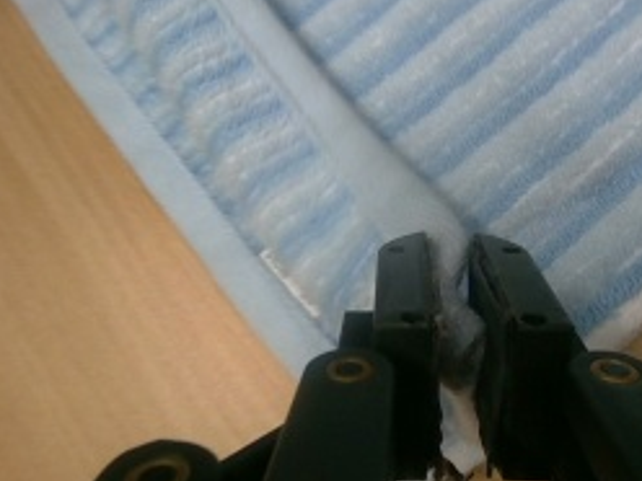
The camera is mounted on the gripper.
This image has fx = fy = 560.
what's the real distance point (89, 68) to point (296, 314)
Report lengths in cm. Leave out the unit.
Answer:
11.5
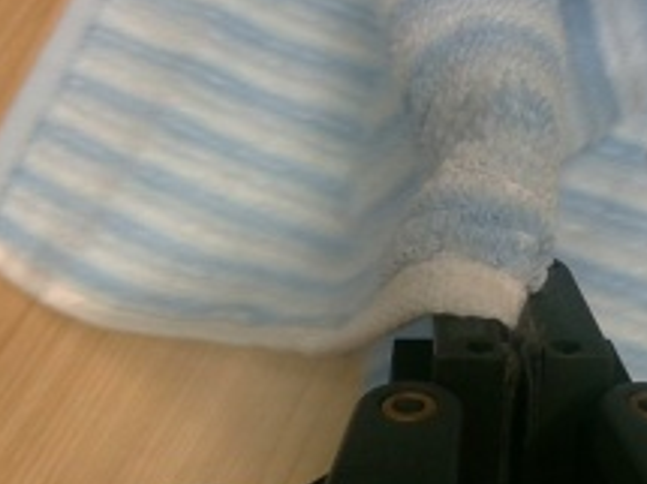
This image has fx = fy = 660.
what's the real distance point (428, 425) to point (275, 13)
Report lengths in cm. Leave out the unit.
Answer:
18.7
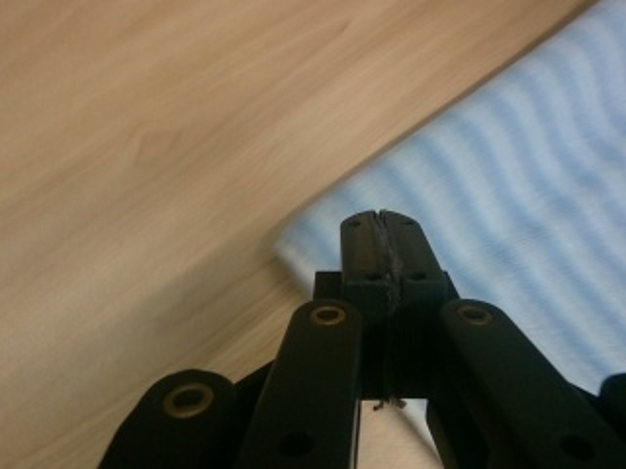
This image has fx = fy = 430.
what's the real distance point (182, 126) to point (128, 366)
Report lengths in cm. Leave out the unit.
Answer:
9.4
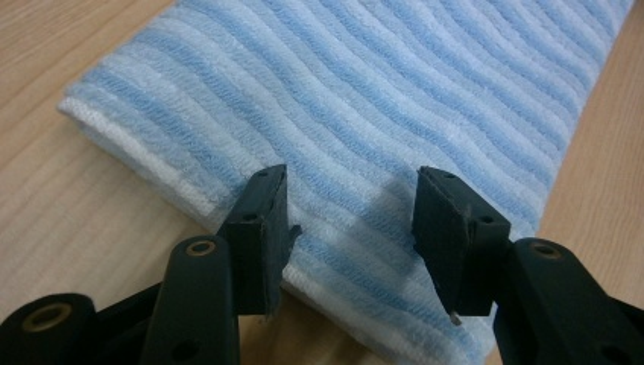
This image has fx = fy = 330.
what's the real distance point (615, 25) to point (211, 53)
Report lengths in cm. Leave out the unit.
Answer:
20.5
